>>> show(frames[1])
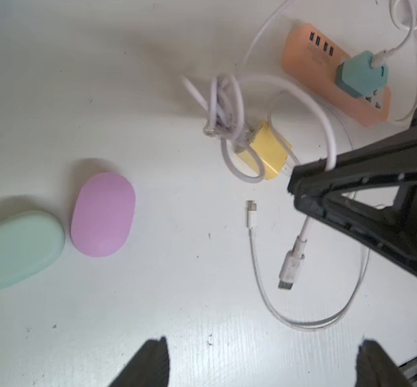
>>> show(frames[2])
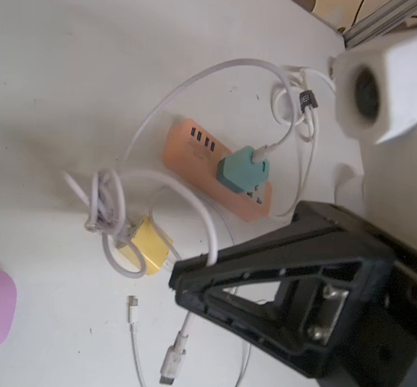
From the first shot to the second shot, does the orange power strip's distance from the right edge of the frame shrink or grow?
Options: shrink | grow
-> grow
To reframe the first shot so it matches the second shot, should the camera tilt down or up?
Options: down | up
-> up
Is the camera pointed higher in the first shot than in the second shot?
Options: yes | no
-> no
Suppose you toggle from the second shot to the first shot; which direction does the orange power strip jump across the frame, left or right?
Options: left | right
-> right
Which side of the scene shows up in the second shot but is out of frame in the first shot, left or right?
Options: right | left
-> right
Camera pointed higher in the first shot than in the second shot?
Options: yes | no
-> no
